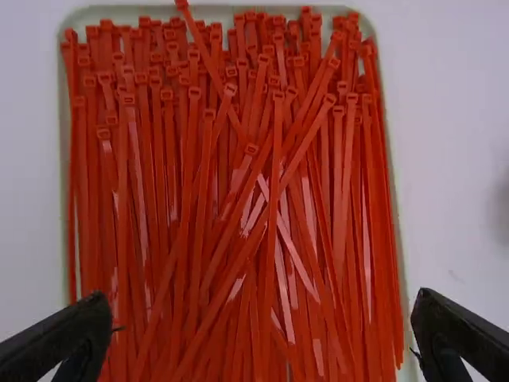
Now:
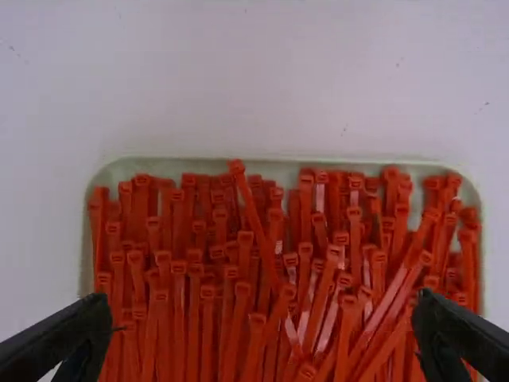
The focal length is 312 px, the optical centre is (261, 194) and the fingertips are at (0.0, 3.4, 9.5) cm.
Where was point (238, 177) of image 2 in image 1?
[183, 9]
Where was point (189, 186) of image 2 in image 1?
[145, 27]
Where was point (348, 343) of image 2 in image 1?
[283, 131]
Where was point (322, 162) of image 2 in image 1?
[251, 5]
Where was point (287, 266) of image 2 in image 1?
[228, 76]
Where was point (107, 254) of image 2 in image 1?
[81, 82]
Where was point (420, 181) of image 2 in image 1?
[329, 21]
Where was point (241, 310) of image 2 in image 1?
[195, 110]
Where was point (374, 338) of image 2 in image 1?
[303, 124]
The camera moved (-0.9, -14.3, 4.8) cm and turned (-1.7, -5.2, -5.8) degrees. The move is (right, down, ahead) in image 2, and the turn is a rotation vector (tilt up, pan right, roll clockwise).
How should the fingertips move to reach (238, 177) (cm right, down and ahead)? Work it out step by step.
Same point in image 1: (183, 9)
Lens distortion: small
With the camera's turn undone = (183, 9) rotated by (1.7, 5.2, 5.8) degrees = (231, -6)
Shift in y = -6 - 177 = -183 px
Pixels from centre = -6 - 194 = -200 px
Depth = (focal length * move down - pixels from centre * move ahead) / shift = (312 * (-14.3) - (-200) * 4.8) / (-183) = (-4461.6 - (-960)) / (-183) = -3501.6 / (-183) = 19.1 cm
Right of the camera = (x - centre x) * depth / focal length = (238 - 261) * 19.1 / 312 = -1.4 cm
Down from the camera = (y - centre y) * depth / focal length = (177 - 194) * 19.1 / 312 = -1.0 cm
From the fingertips = (right, down, depth) - fingertips = (-1.4, -1.0, 19.1) - (0.0, 3.4, 9.5) = (-1.4, -4.4, 9.6) cm
Between the fingers? no
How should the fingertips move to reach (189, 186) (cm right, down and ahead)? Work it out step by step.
Same point in image 1: (145, 27)
Lens distortion: small
With the camera's turn undone = (145, 27) rotated by (1.7, 5.2, 5.8) degrees = (192, 10)
Shift in y = 10 - 186 = -176 px
Pixels from centre = 10 - 194 = -184 px
Depth = (focal length * move down - pixels from centre * move ahead) / shift = (312 * (-14.3) - (-184) * 4.8) / (-176) = (-4461.6 - (-883.2)) / (-176) = -3578.4 / (-176) = 20.3 cm
Right of the camera = (x - centre x) * depth / focal length = (189 - 261) * 20.3 / 312 = -4.7 cm
Down from the camera = (y - centre y) * depth / focal length = (186 - 194) * 20.3 / 312 = -0.5 cm
From the fingertips = (right, down, depth) - fingertips = (-4.7, -0.5, 20.3) - (0.0, 3.4, 9.5) = (-4.7, -3.9, 10.8) cm
Between the fingers? no
